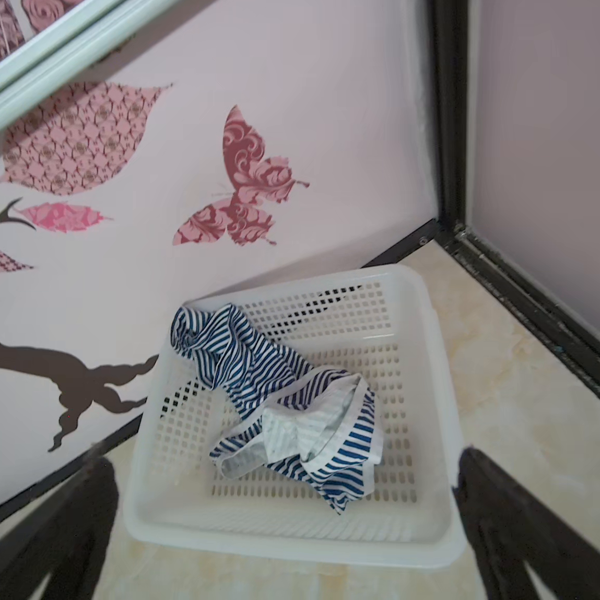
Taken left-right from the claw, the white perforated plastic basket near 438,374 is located 15 cm right.
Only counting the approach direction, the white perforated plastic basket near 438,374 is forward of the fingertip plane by 19 cm.
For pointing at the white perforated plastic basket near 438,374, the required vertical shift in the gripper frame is down.
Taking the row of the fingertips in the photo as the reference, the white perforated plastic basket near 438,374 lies above it.
